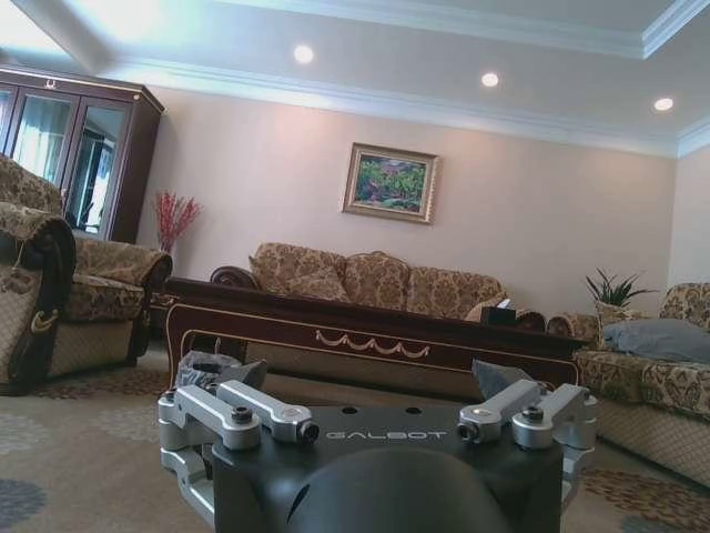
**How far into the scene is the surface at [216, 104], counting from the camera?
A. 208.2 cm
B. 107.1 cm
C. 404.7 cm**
C

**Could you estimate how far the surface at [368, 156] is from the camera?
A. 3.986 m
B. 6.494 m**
A

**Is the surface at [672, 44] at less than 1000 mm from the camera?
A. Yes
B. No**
B

